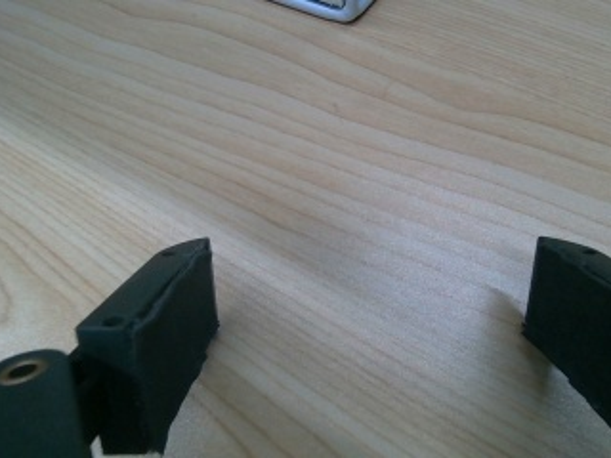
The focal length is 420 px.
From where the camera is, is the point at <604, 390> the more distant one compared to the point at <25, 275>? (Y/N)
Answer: N
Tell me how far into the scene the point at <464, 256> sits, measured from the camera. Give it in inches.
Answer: 4.9
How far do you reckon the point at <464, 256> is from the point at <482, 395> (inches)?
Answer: 1.6
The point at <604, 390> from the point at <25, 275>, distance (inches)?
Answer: 5.9
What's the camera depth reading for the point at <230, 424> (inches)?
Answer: 4.2
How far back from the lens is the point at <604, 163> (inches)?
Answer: 5.3
